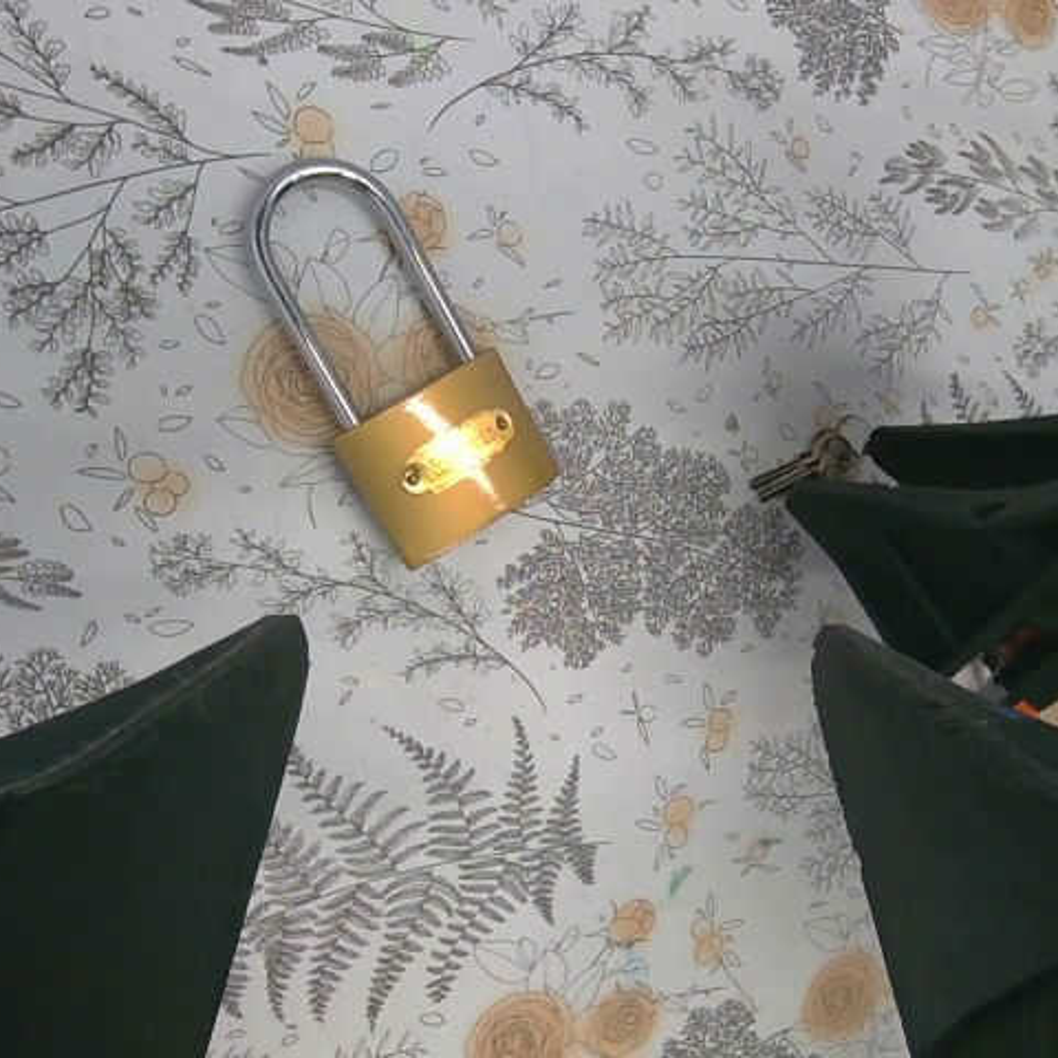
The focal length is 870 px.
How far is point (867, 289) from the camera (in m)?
0.33
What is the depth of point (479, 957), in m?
0.29
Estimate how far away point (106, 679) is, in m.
0.24
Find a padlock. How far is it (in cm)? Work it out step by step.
Pixel: (452, 457)
Edges: (282, 173), (487, 522)
Apparent size = √((487 - 282)² + (522 - 173)²) = 405 px
True size ≈ 11.2 cm
Distance from the camera = focal length · true size / apparent size = 870 · 11.2 / 405 = 24.1 cm
